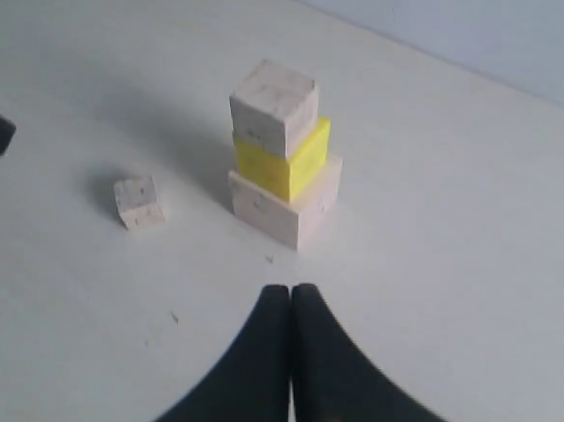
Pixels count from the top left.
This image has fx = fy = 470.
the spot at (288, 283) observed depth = 0.472 m.
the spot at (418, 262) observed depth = 0.479 m.
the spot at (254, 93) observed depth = 0.354 m.
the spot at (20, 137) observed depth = 0.585 m.
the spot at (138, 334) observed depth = 0.449 m.
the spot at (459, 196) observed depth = 0.522 m.
